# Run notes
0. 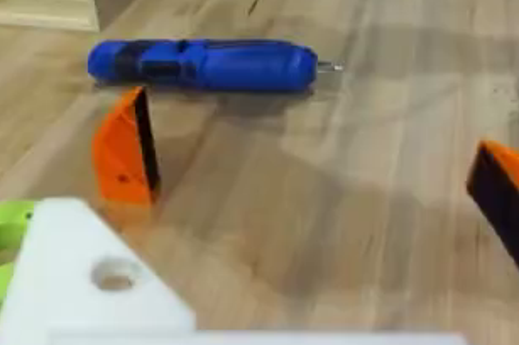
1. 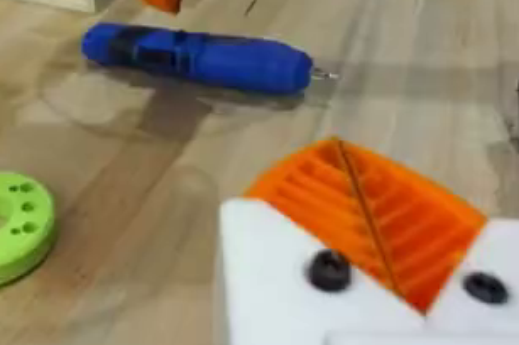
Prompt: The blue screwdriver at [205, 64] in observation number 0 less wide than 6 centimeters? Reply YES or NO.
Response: YES

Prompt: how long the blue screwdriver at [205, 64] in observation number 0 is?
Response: 20.6 centimeters.

